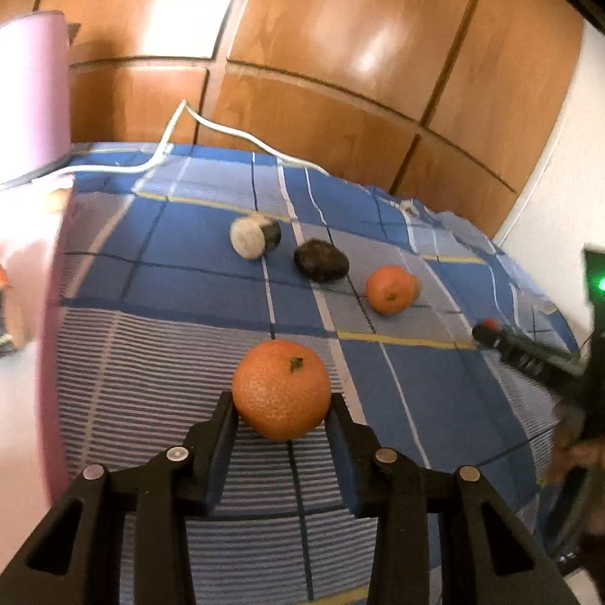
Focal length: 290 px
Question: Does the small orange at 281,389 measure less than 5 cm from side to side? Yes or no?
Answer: Yes

